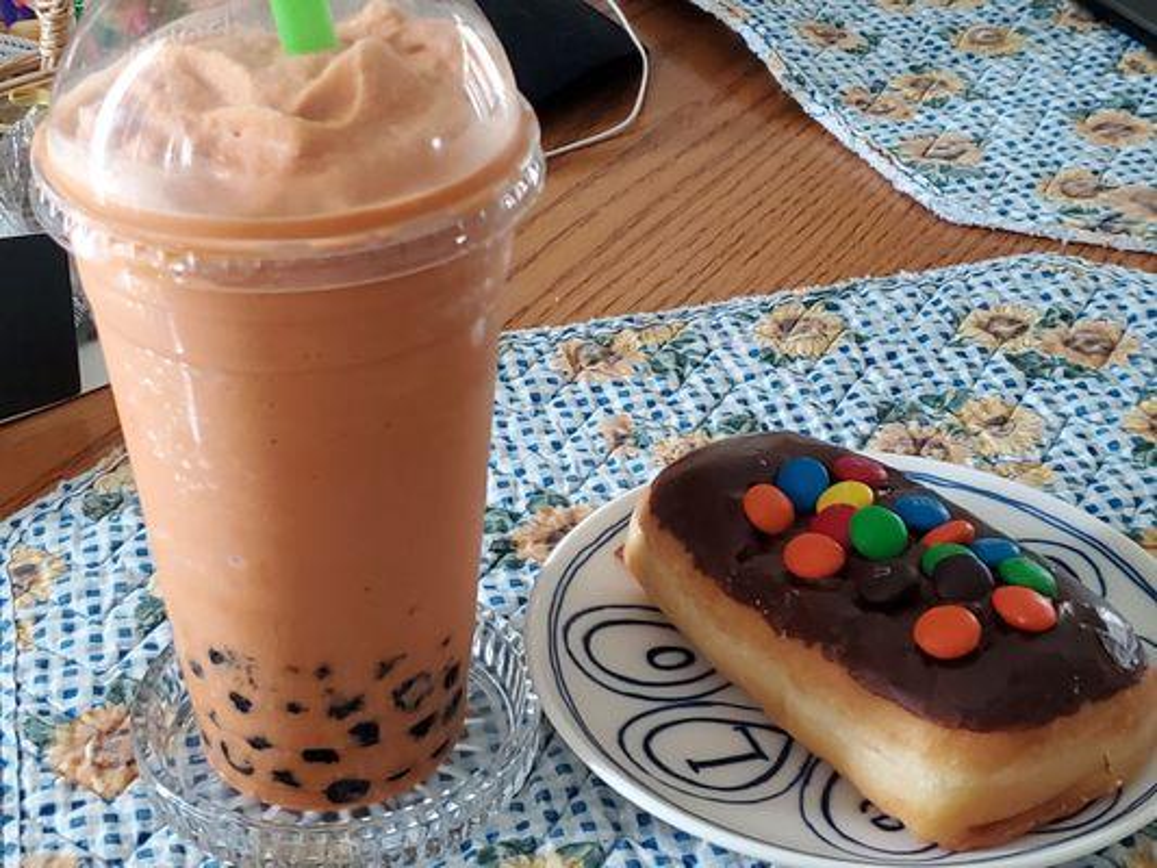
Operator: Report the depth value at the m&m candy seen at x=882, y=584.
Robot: Looks like 0.487 m.
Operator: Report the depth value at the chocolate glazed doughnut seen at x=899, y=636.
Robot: Looks like 0.479 m.
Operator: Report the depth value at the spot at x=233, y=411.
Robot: Looks like 0.434 m.
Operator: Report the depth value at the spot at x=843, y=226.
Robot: Looks like 0.715 m.
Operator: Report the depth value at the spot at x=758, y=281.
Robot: Looks like 0.682 m.
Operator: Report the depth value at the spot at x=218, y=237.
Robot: Looks like 0.410 m.
